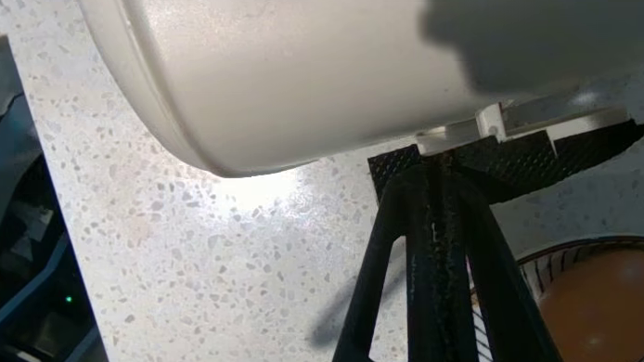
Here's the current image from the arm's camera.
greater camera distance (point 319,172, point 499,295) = point 319,172
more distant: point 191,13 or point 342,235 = point 342,235
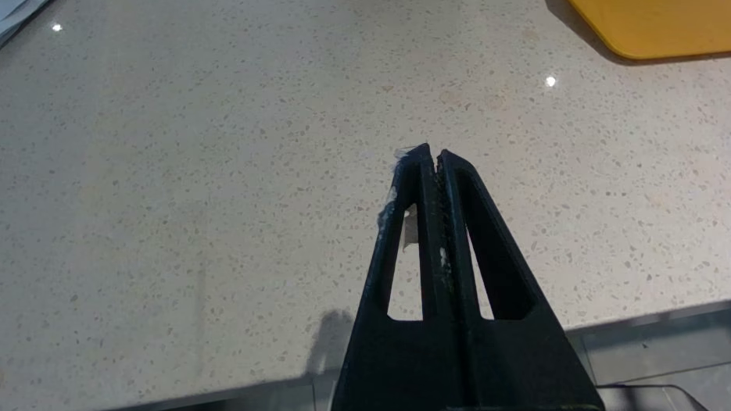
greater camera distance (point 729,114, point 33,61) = point 33,61
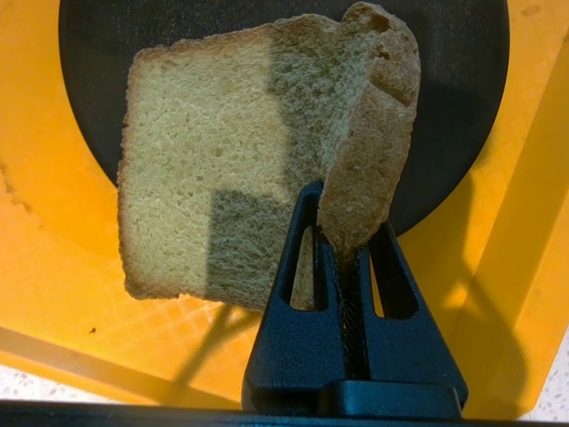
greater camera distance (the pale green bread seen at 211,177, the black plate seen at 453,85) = black plate
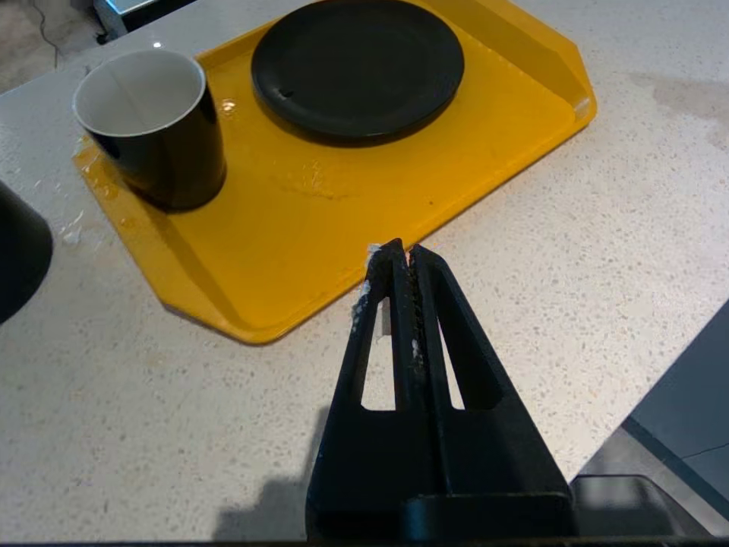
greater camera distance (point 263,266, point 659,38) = point 659,38
